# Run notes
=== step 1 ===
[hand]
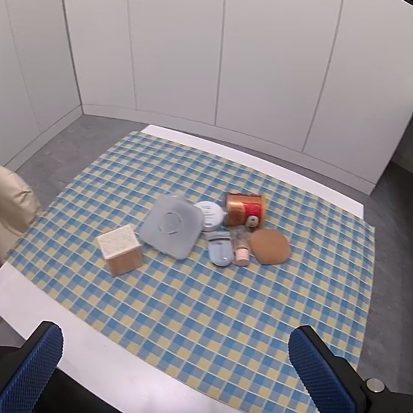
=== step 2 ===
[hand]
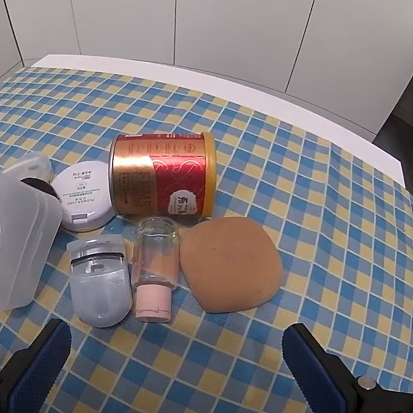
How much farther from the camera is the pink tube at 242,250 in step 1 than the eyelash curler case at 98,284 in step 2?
23.3 centimetres
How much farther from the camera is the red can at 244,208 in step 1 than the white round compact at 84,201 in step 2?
22.2 centimetres
